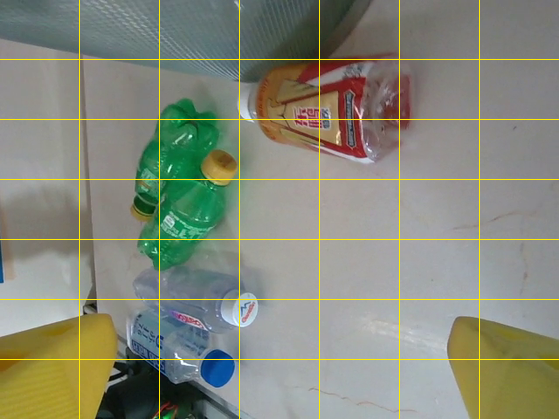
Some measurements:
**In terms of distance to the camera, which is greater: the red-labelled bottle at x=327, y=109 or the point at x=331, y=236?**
The point at x=331, y=236

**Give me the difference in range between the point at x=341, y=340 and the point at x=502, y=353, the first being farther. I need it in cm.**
About 20.2 cm

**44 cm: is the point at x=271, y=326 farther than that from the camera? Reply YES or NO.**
NO

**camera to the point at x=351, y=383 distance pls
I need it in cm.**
About 27.1 cm

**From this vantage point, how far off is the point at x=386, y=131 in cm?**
About 20.8 cm

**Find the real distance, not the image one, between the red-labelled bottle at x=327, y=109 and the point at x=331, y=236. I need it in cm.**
About 11.2 cm

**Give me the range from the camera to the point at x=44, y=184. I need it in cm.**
About 64.2 cm

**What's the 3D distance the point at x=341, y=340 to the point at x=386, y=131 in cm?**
About 16.7 cm

